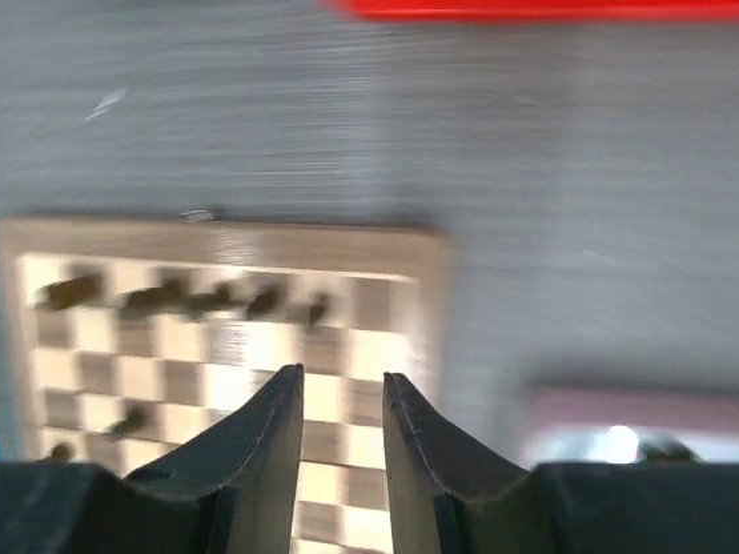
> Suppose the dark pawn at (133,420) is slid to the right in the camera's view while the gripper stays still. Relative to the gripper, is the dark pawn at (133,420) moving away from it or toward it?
toward it
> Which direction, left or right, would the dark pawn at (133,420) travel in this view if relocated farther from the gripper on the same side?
left
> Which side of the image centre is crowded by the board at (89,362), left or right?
left
